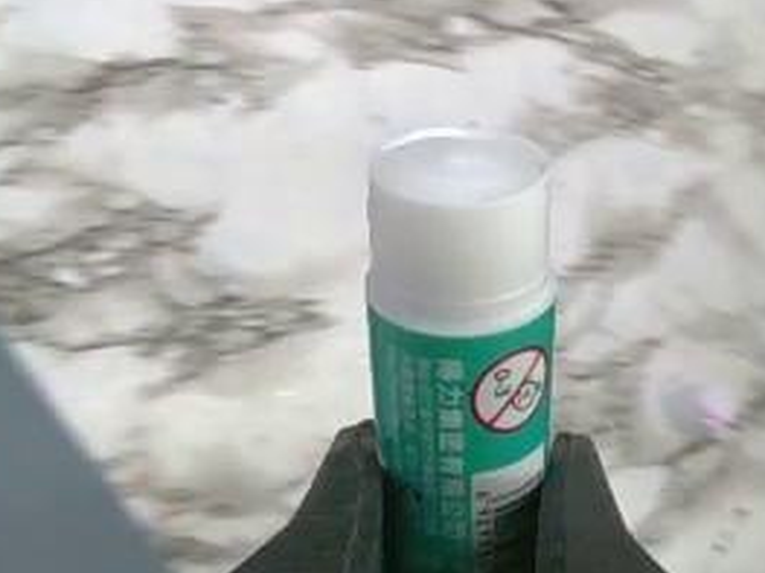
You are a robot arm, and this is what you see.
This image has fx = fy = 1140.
true width of the small white cap at (x=458, y=193): 0.017m.
straight-line distance the small white cap at (x=458, y=193) to the glue stick at (x=458, y=286): 0.009m.
the small white cap at (x=458, y=193) camera distance: 0.103m.
